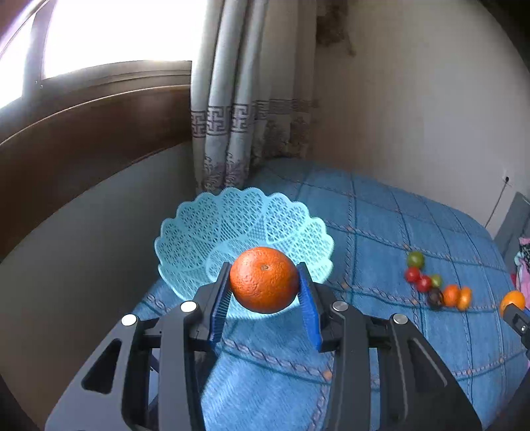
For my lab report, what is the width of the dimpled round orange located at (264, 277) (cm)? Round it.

Approx. 4cm.

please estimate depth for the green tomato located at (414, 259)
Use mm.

Approx. 269mm.

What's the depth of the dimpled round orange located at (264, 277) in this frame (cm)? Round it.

Approx. 10cm.

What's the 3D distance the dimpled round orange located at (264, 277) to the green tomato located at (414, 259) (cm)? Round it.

Approx. 31cm.

